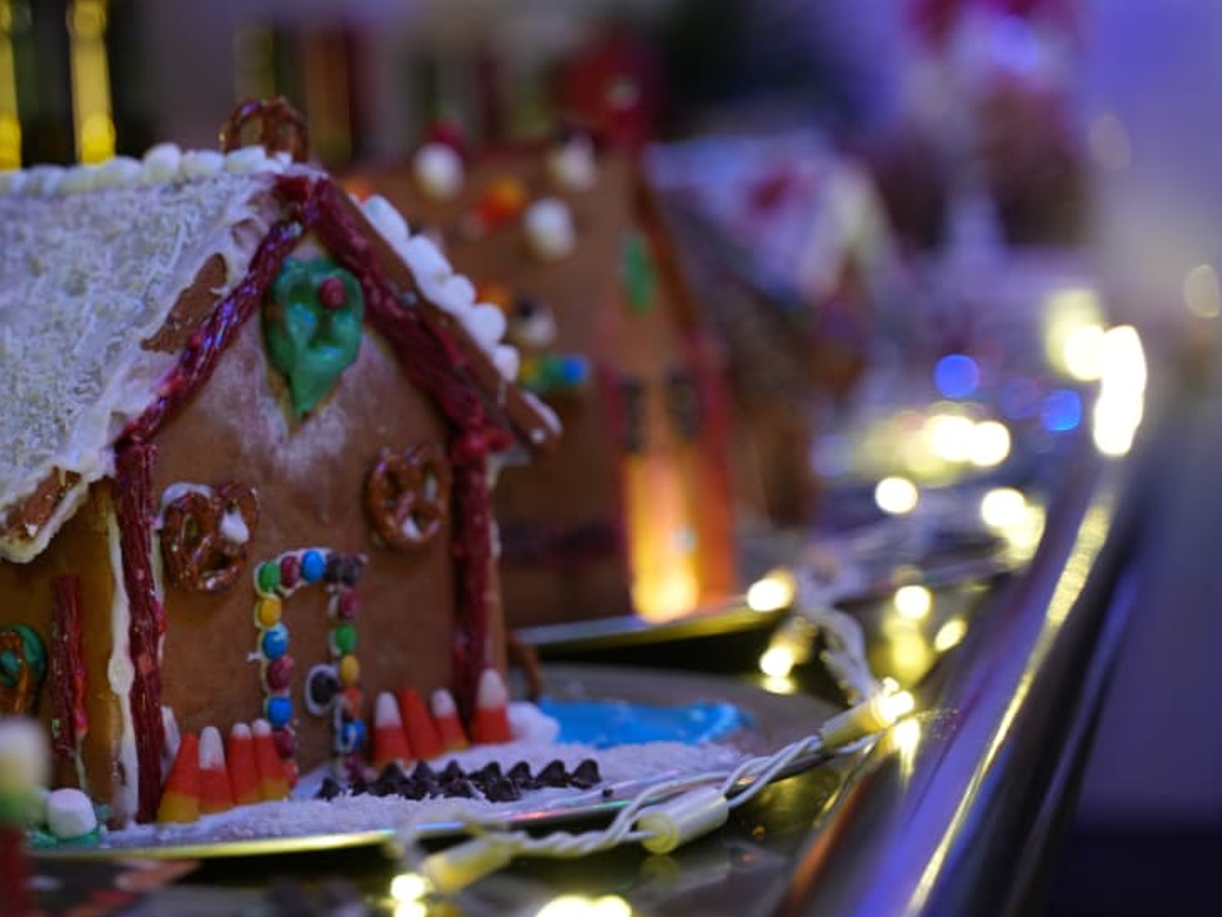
| depth to the blurred gingerbread house at <592, 375> | 127.2 cm |
| the gingerbread house roof at <44, 356> distance from lens | 89.3 cm |
